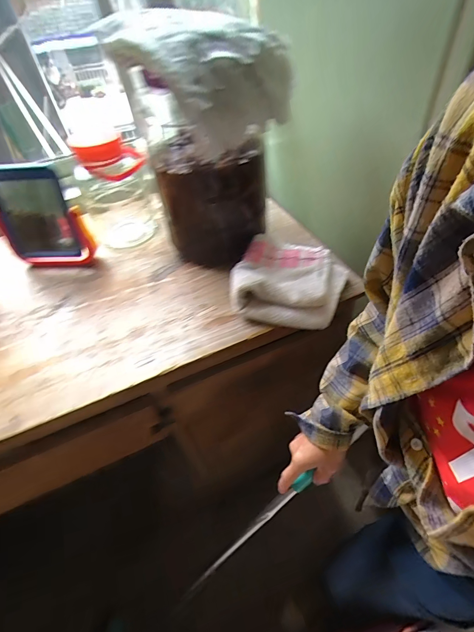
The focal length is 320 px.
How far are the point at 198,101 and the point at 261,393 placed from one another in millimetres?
531

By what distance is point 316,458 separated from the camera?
448 mm

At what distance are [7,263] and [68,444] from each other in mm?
482

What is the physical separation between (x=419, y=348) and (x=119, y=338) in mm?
460

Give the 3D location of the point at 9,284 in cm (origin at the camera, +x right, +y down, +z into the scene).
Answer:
(-49.1, -6.7, 70.5)

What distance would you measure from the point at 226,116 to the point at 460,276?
0.389 metres

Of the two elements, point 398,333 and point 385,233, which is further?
point 385,233

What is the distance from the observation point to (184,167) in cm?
53.2

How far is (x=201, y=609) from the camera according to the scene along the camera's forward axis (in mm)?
897

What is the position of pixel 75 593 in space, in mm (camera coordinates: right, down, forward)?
(-535, 919, 1068)

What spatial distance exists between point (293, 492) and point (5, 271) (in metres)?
0.757

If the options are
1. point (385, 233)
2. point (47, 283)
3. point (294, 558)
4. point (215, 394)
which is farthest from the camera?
point (294, 558)

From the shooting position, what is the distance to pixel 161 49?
0.423 m

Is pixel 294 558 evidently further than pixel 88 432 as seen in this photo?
Yes

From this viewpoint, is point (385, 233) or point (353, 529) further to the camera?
point (353, 529)

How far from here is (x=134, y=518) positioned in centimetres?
119.4

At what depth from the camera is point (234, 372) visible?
577mm

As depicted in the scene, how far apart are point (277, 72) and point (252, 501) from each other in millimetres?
1370

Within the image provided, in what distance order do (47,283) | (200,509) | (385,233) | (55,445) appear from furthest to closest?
(200,509)
(47,283)
(55,445)
(385,233)

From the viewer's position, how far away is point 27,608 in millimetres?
1014

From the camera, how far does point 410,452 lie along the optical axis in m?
0.325

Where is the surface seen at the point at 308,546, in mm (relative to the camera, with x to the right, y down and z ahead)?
(232, 743, 1031)

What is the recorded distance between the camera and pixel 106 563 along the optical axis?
1.135 meters
